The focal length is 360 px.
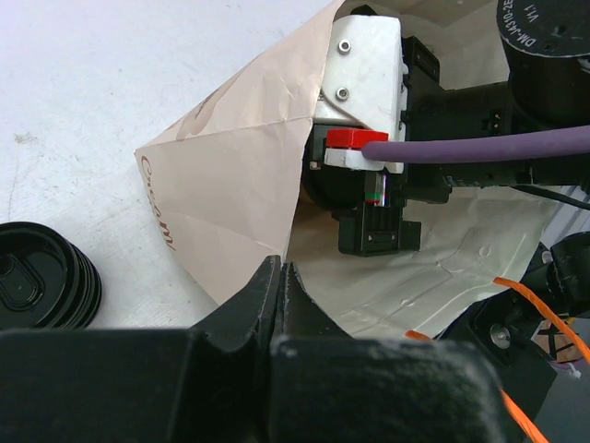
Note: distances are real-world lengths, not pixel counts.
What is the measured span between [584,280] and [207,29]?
0.563 m

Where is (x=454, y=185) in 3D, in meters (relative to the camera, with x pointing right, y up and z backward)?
(0.093, 0.023, -0.208)

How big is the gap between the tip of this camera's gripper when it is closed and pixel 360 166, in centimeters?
5.3

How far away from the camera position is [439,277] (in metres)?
0.241

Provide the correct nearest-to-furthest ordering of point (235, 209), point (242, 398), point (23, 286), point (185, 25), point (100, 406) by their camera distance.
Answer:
point (100, 406) → point (242, 398) → point (235, 209) → point (23, 286) → point (185, 25)

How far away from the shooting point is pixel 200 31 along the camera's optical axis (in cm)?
51.5

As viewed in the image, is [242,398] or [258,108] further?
[258,108]

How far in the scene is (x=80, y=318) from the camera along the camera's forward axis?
28.6cm

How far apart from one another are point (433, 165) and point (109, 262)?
30.8 centimetres

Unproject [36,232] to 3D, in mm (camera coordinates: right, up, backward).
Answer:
(-189, -5, -263)

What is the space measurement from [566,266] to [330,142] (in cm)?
37.2

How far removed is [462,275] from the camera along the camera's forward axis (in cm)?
23.7

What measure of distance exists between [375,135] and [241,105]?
0.057m

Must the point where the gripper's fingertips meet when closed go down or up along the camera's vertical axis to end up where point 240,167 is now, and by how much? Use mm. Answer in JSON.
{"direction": "up", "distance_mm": 41}

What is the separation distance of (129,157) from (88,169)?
4.4 cm

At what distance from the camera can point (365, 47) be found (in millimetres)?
152

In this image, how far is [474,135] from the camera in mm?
178

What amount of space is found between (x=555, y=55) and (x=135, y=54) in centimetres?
48.5

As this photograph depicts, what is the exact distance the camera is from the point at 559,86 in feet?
0.400

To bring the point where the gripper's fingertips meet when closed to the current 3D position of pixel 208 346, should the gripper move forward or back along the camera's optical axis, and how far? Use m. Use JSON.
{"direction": "back", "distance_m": 0.109}

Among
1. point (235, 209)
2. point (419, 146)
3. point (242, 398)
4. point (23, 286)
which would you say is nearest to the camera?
point (242, 398)

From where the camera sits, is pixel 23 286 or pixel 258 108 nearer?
pixel 258 108

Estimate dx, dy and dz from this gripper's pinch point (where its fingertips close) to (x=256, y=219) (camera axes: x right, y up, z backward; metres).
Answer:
(-0.010, 0.020, -0.001)

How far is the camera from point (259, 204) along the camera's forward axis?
0.147 m

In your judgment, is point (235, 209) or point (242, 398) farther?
point (235, 209)

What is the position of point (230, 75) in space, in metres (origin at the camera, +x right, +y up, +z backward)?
(-0.087, 0.206, -0.496)

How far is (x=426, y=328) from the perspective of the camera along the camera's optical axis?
0.675 feet
